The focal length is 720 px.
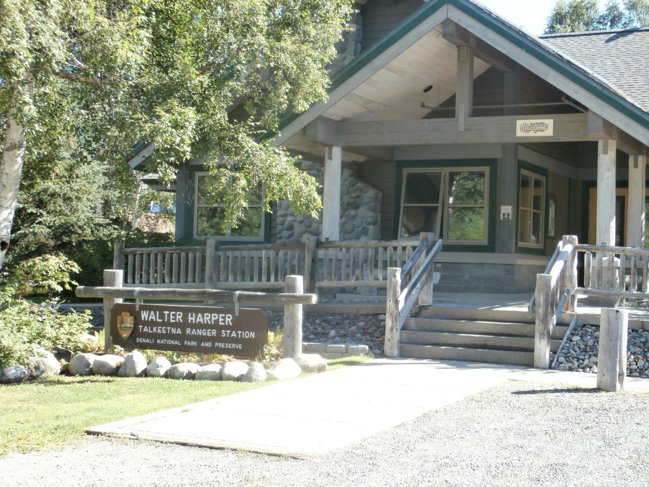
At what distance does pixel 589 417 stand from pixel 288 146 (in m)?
8.21

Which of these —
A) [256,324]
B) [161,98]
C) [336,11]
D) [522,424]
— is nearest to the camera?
[522,424]

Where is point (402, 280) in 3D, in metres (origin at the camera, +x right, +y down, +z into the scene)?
(1.12, 0.54, 10.30)

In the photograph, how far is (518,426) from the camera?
579 cm

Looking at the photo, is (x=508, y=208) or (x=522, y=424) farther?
(x=508, y=208)

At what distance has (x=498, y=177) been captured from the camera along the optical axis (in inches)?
556

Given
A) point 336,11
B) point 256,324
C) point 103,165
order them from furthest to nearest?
point 103,165 → point 336,11 → point 256,324

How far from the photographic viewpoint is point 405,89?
44.2ft

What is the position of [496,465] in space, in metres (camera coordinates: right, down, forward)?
(1.13, 1.45, 4.71)

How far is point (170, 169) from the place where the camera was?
10.2 metres

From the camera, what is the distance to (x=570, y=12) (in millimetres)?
36562

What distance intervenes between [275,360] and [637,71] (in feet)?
28.1

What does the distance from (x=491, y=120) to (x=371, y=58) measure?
2212 mm

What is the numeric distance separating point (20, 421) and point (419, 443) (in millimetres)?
3342

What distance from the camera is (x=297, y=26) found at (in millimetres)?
11641

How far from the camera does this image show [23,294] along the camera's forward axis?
34.5ft

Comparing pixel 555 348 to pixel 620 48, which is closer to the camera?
pixel 555 348

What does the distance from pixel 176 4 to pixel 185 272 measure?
5.85 meters

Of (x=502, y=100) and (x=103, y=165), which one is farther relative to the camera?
(x=103, y=165)

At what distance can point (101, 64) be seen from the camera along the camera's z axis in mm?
9289

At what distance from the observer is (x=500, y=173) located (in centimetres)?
1411

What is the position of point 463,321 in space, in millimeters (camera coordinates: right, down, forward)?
(1954, 1104, 10109)

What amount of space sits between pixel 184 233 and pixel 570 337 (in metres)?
9.77
